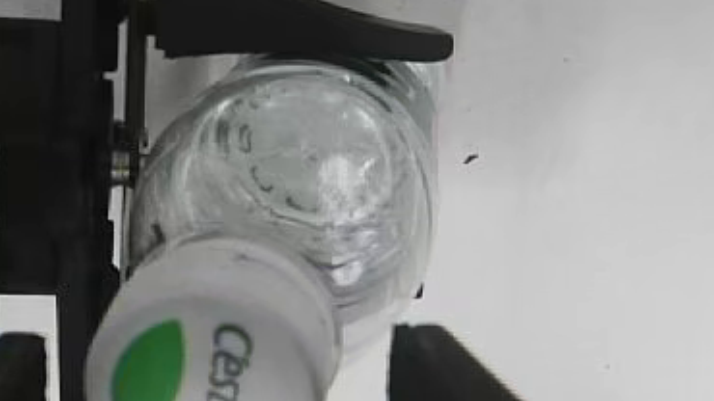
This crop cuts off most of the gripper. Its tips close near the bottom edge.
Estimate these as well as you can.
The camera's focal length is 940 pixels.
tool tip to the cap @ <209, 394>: 0.002 m
